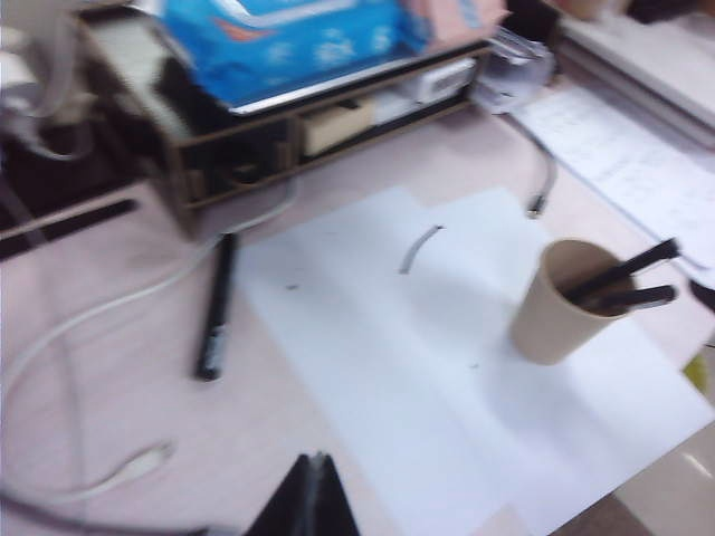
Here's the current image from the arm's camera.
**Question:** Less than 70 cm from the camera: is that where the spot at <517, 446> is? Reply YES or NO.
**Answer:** YES

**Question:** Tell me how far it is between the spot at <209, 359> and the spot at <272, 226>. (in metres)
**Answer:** ~0.156 m

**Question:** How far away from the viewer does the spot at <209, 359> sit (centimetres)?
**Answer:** ~37.9 cm

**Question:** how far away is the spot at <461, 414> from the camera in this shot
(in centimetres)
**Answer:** ~39.6 cm

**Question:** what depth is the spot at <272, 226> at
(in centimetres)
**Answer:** ~48.8 cm

